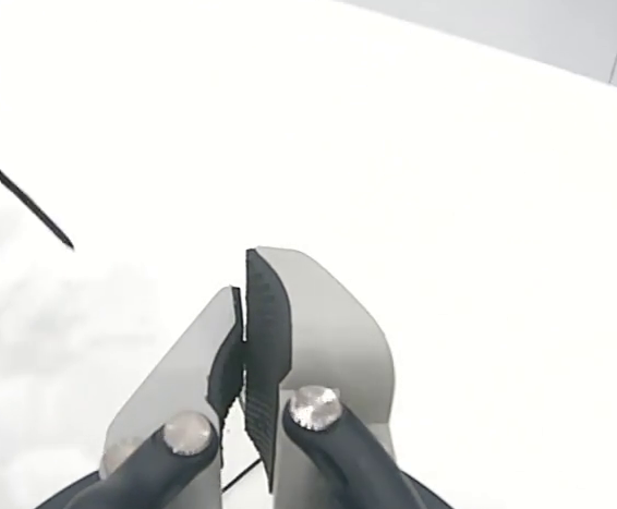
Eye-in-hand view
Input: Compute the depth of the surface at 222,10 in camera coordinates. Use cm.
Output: About 46.1 centimetres
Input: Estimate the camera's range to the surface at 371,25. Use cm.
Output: About 46.0 centimetres
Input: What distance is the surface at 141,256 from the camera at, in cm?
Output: About 34.6 centimetres
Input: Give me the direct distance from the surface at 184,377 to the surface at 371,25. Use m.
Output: About 0.434 metres
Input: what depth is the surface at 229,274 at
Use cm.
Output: About 34.5 centimetres
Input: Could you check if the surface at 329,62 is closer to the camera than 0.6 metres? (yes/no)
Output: Yes
